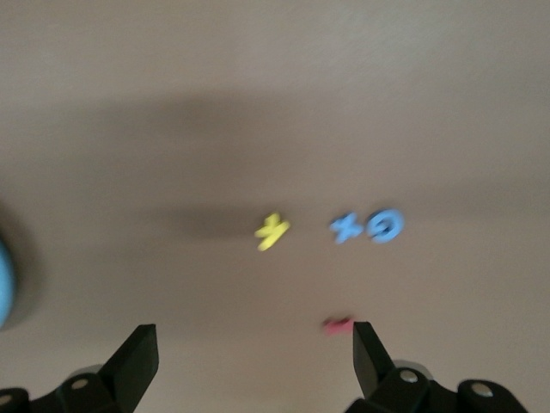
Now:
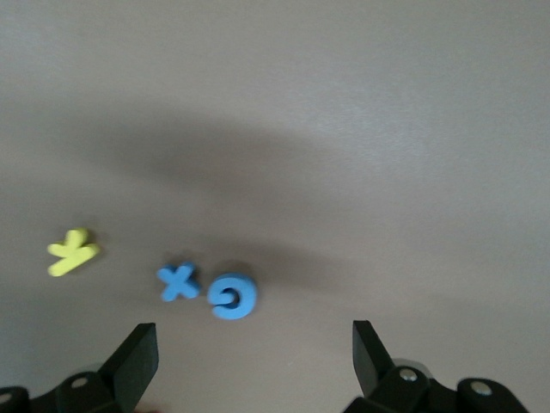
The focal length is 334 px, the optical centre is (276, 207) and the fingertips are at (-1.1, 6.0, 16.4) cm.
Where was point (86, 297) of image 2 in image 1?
[286, 257]
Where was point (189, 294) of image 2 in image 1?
[354, 234]
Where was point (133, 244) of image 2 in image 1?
[310, 212]
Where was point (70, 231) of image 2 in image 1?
[266, 218]
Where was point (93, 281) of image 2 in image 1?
[288, 245]
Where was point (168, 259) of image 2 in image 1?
[335, 214]
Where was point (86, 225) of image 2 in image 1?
[276, 210]
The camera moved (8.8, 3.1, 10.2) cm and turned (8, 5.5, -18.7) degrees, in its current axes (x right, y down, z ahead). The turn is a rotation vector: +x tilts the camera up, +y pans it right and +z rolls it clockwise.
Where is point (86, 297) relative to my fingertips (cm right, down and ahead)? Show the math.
In image 1: (286, 257)
Lens distortion: small
Without the rotation = (286, 257) rotated by (-8, -5.5, 18.7) degrees = (229, 301)
Disparity in x = 229 − 86 = 143 px
Pixels from centre = 229 − 276 = -47 px
Depth = (focal length × move right − pixels from centre × move ahead) / disparity = (334 × 8.8 − (-47) × 10.2) / 143 = (2939.2 − (-479.4)) / 143 = 3418.6 / 143 = 23.9 cm
Right of the camera ≈ -13.8 cm
Down from the camera ≈ 6.5 cm
Offset = (right, down, depth) − fingertips = (-13.8, 6.5, 23.9) − (-1.1, 6.0, 16.4) = (-12.7, 0.5, 7.5) cm
If I closed now, would that point be between the fingertips? no
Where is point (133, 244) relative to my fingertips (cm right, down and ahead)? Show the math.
In image 1: (310, 212)
Lens distortion: small
Without the rotation = (310, 212) rotated by (-8, -5.5, 18.7) degrees = (268, 264)
Disparity in x = 268 − 133 = 135 px
Pixels from centre = 268 − 276 = -8 px
Depth = (focal length × move right − pixels from centre × move ahead) / disparity = (334 × 8.8 − (-8) × 10.2) / 135 = (2939.2 − (-81.6)) / 135 = 3020.8 / 135 = 22.4 cm
Right of the camera = (x − centre x) × depth / focal length = (133 − 276) × 22.4 / 334 = -9.6 cm
Down from the camera = (y − centre y) × depth / focal length = (244 − 207) × 22.4 / 334 = 2.5 cm
Offset = (right, down, depth) − fingertips = (-9.6, 2.5, 22.4) − (-1.1, 6.0, 16.4) = (-8.5, -3.5, 6.0) cm
If I closed now, would that point be between the fingertips? no
